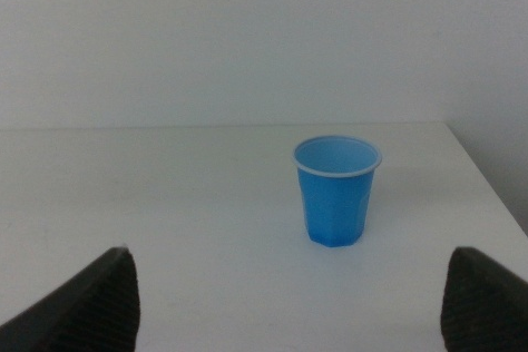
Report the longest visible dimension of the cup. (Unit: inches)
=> about 3.6 inches
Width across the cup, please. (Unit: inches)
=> about 2.1 inches
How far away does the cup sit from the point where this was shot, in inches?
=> about 17.1 inches
